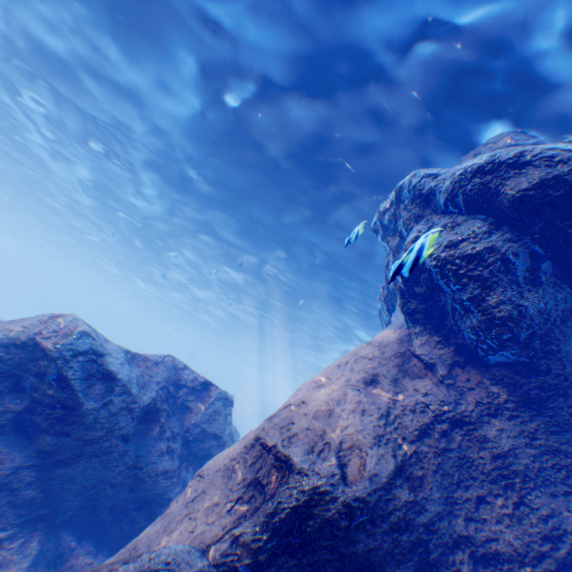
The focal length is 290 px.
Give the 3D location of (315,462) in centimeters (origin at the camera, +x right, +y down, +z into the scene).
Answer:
(40, 241, 390)

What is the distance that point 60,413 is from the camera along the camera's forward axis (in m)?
5.23

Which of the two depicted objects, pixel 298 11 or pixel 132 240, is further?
pixel 132 240

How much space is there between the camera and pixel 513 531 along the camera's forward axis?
4004mm

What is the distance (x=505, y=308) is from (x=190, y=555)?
534 centimetres

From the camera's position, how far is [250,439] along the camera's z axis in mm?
4961

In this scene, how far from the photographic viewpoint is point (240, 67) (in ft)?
25.4

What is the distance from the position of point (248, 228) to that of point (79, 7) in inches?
353

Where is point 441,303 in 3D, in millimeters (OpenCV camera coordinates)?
(2798, 314, 5160)

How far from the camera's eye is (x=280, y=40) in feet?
22.3

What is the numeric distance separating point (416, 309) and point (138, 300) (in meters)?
50.1

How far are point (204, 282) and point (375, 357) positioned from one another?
21.1 metres

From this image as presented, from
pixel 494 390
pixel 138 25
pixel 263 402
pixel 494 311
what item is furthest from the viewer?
pixel 263 402

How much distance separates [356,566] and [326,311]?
15.4m

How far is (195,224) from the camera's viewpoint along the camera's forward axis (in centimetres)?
1648

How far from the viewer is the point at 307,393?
211 inches

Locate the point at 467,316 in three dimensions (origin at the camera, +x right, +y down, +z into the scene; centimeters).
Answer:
(294, 50, 463)

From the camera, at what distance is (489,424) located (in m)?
4.56

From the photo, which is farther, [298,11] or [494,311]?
[298,11]

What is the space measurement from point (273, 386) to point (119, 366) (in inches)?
2627

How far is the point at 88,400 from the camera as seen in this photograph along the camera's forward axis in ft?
17.1

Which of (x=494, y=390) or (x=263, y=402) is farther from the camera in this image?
(x=263, y=402)

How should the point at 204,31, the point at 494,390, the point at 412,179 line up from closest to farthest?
the point at 494,390 < the point at 412,179 < the point at 204,31
